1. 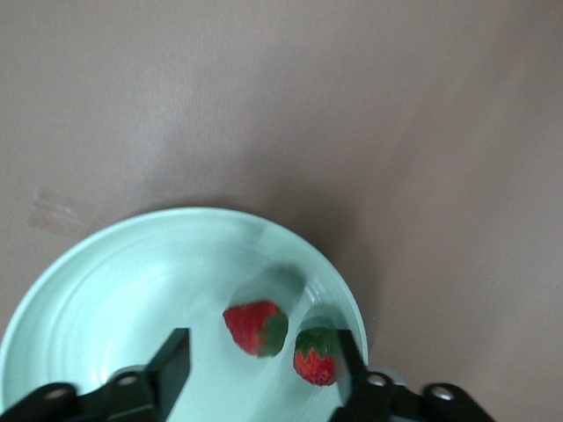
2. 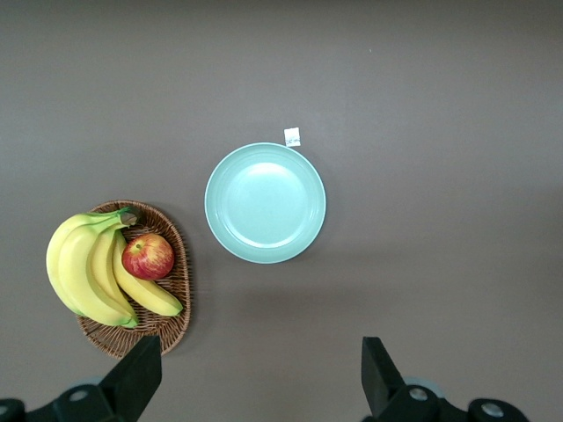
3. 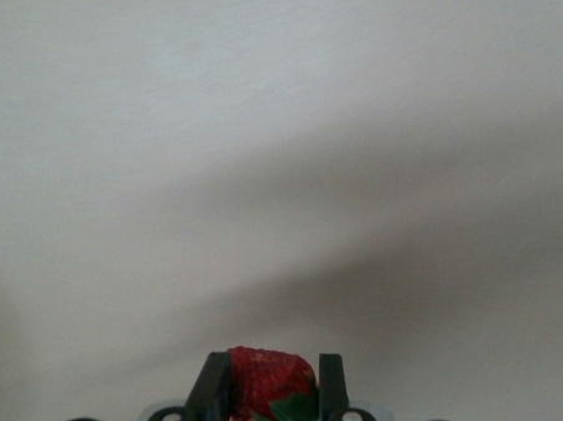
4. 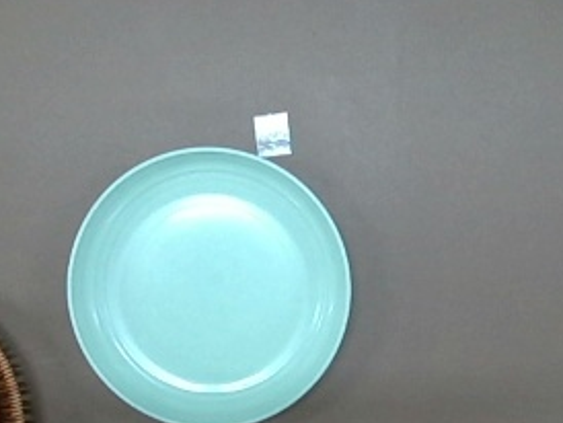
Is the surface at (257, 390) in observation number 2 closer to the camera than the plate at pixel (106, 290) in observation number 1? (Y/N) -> N
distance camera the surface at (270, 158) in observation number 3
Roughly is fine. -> 24 cm
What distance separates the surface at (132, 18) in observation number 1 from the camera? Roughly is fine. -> 18 cm
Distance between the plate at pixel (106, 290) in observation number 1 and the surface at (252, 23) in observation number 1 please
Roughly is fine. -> 17 cm
